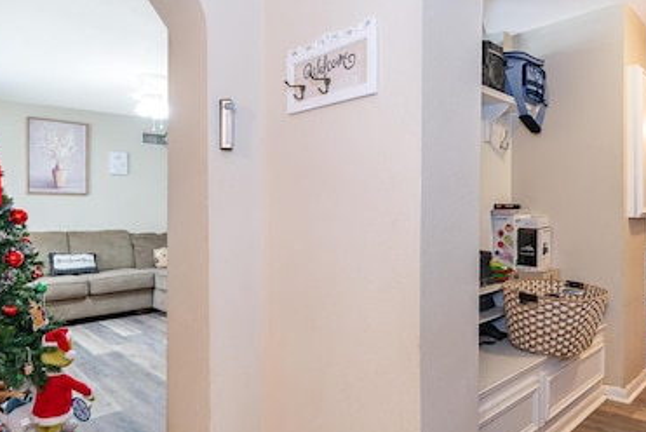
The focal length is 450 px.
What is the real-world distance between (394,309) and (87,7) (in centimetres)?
290

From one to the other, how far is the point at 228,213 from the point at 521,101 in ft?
6.45

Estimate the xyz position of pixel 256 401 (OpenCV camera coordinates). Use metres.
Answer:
(-0.21, 0.63, 1.59)

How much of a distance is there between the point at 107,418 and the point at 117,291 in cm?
263

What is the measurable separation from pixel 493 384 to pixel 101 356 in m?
3.18

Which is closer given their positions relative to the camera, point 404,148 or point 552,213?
point 404,148

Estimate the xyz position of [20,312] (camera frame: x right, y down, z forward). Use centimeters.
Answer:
(-145, 46, 236)

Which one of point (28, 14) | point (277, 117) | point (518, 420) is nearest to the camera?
point (277, 117)

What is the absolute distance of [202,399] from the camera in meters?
1.52

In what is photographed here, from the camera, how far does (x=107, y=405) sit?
9.46 feet

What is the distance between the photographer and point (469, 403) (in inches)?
49.1

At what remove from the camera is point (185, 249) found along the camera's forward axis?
5.23 feet

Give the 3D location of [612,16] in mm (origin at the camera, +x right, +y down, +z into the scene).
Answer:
(1725, -1185, 2481)

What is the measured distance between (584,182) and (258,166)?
2.11 m

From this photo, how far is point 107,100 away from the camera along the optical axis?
5.38m

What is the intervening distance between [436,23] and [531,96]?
71.1 inches

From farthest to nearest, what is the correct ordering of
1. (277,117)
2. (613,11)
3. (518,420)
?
(613,11)
(518,420)
(277,117)

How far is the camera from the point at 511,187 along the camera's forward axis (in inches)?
117

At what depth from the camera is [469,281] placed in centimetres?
124

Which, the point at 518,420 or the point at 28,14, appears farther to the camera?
the point at 28,14

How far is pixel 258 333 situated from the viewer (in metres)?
1.59

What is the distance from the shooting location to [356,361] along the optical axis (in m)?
1.27
